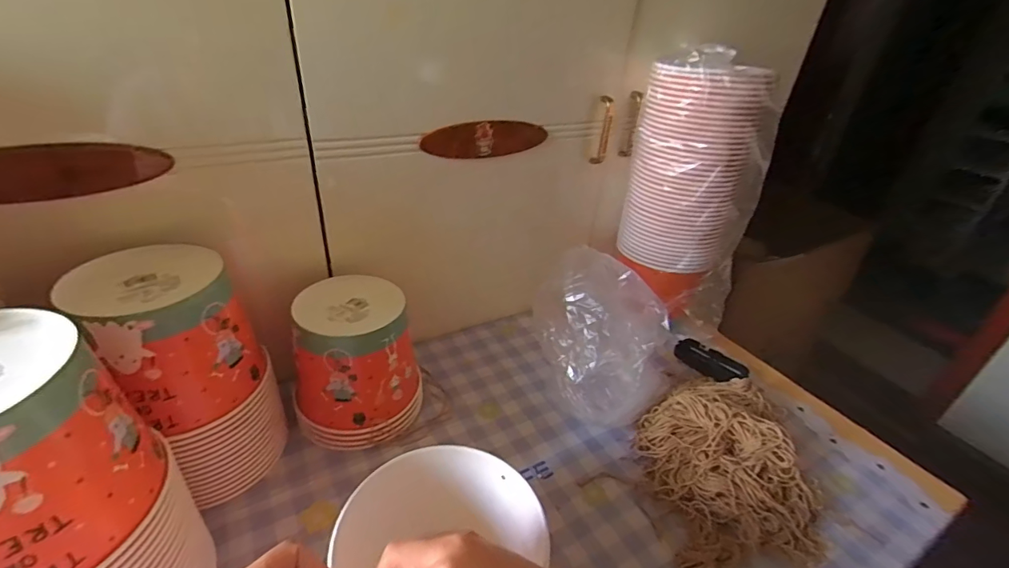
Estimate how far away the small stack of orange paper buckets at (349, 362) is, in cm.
57.1
